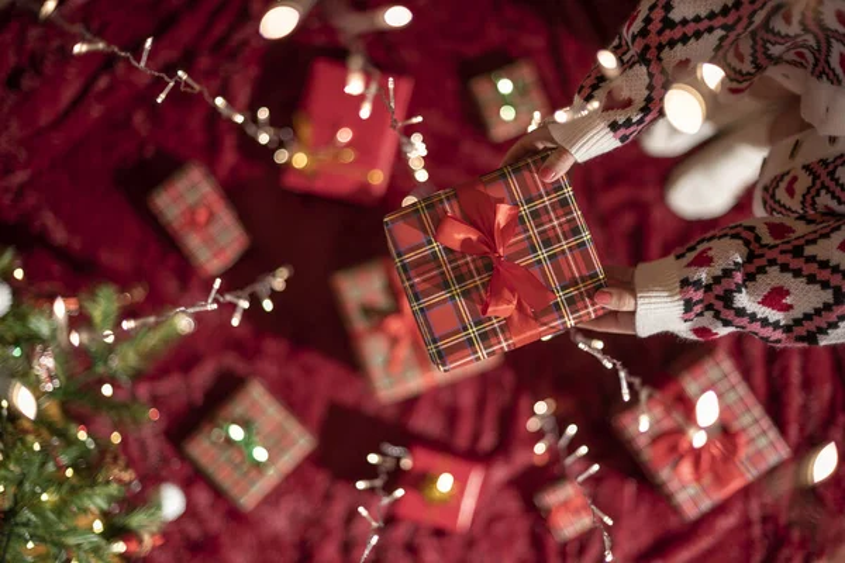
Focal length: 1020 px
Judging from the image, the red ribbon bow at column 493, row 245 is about 16.4 cm long.
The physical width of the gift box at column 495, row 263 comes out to 20.7 cm.
